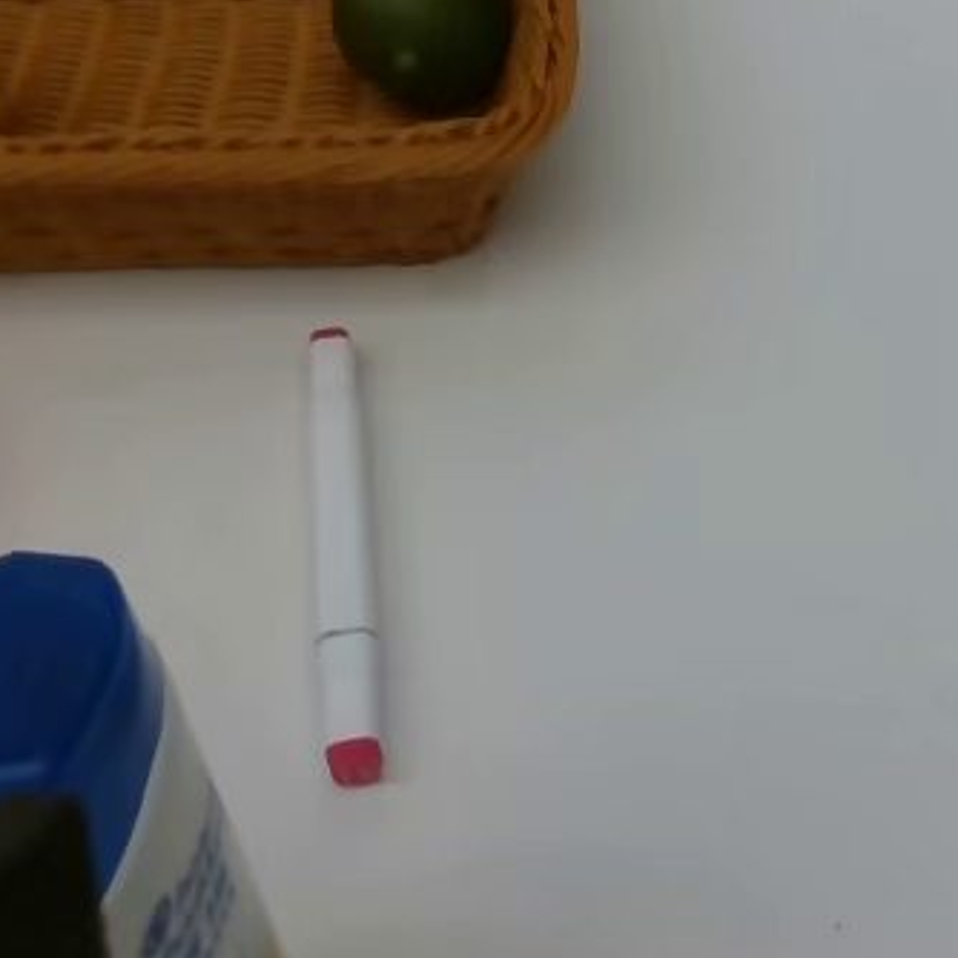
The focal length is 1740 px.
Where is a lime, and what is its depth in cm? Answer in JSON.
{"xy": [423, 7], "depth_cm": 54.5}
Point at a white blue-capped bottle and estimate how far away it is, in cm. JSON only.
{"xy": [35, 698], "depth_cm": 25.0}
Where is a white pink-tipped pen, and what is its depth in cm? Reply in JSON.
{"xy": [345, 557], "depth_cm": 45.0}
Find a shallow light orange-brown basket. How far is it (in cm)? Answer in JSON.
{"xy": [156, 207], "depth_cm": 50.9}
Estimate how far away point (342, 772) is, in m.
0.411
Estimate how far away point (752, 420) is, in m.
0.500
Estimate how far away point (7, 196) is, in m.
0.499
